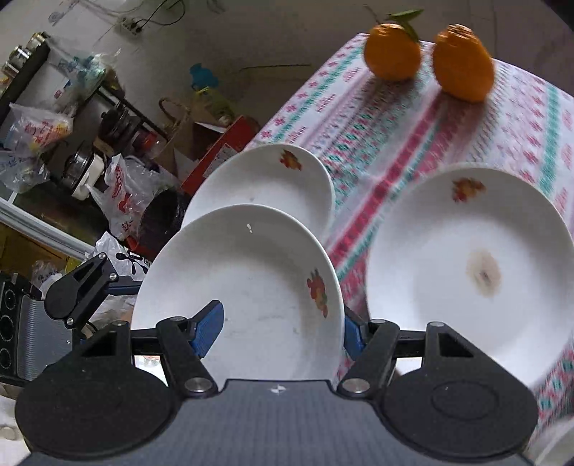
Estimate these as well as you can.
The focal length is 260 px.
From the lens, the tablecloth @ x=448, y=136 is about 21.7 centimetres away.
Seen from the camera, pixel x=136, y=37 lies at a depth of 103.4 centimetres.
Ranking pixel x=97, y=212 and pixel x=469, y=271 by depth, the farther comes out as pixel x=97, y=212.
